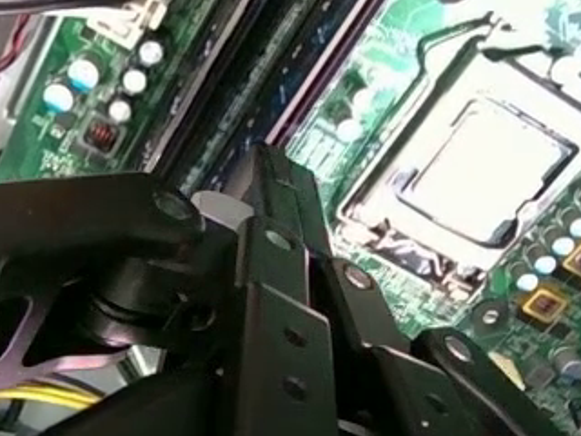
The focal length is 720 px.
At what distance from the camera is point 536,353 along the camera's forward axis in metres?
0.244

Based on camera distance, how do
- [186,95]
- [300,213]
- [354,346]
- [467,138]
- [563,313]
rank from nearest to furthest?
[354,346], [300,213], [186,95], [467,138], [563,313]

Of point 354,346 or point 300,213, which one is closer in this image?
point 354,346

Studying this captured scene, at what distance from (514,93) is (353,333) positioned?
109mm

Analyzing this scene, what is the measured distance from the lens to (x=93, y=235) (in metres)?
0.097

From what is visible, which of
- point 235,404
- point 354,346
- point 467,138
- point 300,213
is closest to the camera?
point 235,404

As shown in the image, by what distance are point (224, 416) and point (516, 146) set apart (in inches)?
5.80

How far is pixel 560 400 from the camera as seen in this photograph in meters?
0.254

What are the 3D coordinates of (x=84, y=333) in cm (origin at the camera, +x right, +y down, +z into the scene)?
(-3.2, 1.8, 10.7)

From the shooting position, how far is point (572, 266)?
218 millimetres

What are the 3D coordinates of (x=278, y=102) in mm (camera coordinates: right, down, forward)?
(-3, -30, 188)

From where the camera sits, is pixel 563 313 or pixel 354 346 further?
pixel 563 313

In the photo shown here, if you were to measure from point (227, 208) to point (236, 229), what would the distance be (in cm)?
1.1

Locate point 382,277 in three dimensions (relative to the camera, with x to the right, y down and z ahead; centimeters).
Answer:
(2.8, 1.8, 22.6)

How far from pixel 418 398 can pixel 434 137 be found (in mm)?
117

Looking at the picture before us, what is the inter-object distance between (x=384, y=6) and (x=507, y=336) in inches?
4.59

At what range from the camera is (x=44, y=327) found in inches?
4.08

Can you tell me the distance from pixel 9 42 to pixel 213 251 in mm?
112

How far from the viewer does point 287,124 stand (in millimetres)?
193

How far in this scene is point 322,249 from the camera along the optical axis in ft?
0.441

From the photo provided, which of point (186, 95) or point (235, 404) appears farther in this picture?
point (186, 95)

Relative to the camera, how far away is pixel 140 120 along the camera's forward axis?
18.7 cm

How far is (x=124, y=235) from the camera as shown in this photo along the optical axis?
0.102m
